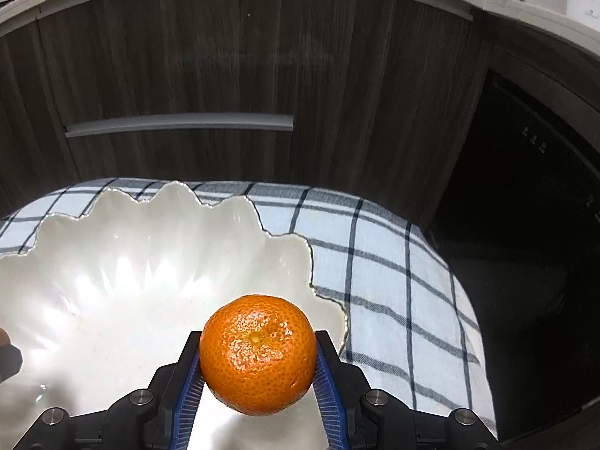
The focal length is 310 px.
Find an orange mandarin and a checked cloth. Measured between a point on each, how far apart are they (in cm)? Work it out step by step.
Orange mandarin: at (256, 354), depth ~ 9.2 cm
Checked cloth: at (394, 272), depth ~ 26.9 cm
Difference in the image plane ~ 12.9 cm
Depth difference = 26.9 - 9.2 = 17.7 cm
Straight-line distance = sqrt(difference in the image plane**2 + depth difference**2) = sqrt(12.9**2 + 17.7**2) = 21.9 cm
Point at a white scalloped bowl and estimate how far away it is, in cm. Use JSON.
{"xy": [94, 282], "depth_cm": 25.0}
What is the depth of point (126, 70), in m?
0.536
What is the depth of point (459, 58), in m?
0.442
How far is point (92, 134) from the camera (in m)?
0.653
